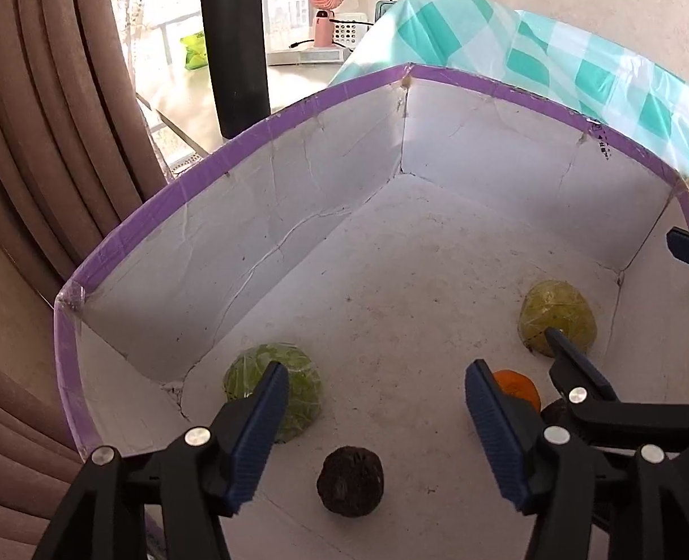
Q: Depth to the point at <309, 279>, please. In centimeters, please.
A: 26.2cm
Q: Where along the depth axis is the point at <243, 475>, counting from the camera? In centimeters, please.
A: 7.1cm
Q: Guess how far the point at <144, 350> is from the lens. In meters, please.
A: 0.176m
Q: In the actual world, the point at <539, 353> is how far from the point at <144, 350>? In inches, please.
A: 9.9in
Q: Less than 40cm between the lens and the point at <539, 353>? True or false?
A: true
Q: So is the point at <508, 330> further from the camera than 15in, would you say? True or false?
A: false
